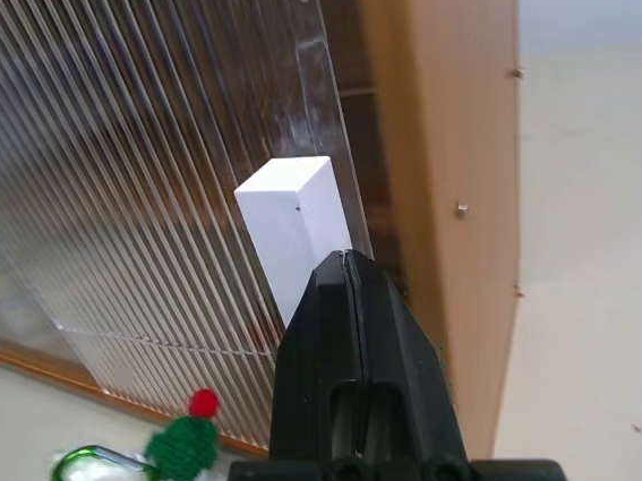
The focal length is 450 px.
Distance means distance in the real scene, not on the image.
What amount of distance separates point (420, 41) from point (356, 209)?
39mm

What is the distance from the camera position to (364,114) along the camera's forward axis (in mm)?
94

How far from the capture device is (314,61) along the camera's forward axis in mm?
93

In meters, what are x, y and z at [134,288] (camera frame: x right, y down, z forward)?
(-0.072, 0.018, 0.171)

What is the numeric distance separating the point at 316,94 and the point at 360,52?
0.047ft

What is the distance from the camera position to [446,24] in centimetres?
10.5

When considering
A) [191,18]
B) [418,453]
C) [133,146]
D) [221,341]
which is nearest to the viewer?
[418,453]

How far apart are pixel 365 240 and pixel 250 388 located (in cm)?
9.6

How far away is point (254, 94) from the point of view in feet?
0.341

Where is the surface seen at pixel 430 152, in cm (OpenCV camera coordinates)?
(2.4, -1.9, 9.7)

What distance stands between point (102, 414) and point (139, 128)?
0.209m

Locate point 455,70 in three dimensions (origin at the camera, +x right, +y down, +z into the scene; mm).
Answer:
(33, -42, 112)

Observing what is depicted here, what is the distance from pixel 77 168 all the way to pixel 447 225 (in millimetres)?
119

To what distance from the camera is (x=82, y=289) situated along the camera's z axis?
195mm

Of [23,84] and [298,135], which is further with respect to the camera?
[23,84]

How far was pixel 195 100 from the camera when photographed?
0.367 ft

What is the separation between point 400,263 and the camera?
0.358ft

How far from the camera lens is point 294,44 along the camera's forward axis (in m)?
0.093

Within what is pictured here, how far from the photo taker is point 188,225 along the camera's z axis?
140 mm

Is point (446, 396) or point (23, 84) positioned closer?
point (446, 396)

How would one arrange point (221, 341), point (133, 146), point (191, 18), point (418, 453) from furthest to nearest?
point (221, 341) → point (133, 146) → point (191, 18) → point (418, 453)

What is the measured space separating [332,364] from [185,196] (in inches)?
3.25

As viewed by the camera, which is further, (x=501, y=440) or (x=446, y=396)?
(x=501, y=440)
